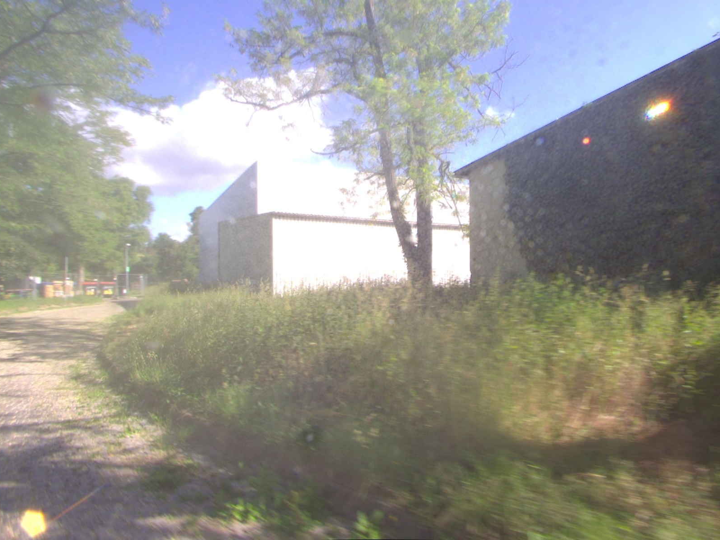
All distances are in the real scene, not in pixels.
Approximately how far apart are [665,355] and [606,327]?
2.12ft

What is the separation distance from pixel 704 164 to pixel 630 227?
5.43 ft

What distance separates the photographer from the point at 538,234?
1113cm

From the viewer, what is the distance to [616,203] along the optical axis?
886 centimetres

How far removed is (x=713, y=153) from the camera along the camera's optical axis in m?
7.59

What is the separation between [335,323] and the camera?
19.4ft

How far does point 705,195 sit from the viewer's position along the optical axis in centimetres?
787

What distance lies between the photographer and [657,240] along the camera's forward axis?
8.43 meters

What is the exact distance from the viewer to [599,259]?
375 inches

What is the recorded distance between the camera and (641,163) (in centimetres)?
874

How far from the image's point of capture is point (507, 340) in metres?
3.53

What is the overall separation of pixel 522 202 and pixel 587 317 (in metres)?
7.50

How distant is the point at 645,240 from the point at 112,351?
36.0 feet

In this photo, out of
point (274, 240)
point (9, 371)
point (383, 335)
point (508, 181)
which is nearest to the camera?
point (383, 335)

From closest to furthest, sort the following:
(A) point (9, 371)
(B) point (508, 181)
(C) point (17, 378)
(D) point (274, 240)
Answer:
(C) point (17, 378), (A) point (9, 371), (B) point (508, 181), (D) point (274, 240)

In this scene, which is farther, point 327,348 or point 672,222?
point 672,222

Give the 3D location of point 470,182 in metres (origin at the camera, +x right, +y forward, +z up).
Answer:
(3.42, 13.51, 2.57)

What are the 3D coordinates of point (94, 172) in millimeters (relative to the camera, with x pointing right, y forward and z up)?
(-15461, 26516, 5455)

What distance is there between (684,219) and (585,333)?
17.4 feet

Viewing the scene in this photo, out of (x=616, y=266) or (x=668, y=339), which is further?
(x=616, y=266)

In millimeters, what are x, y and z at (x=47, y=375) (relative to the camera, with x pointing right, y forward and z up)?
(-5264, 7628, -1711)

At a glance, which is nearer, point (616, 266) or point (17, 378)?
point (17, 378)

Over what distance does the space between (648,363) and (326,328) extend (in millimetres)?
3597
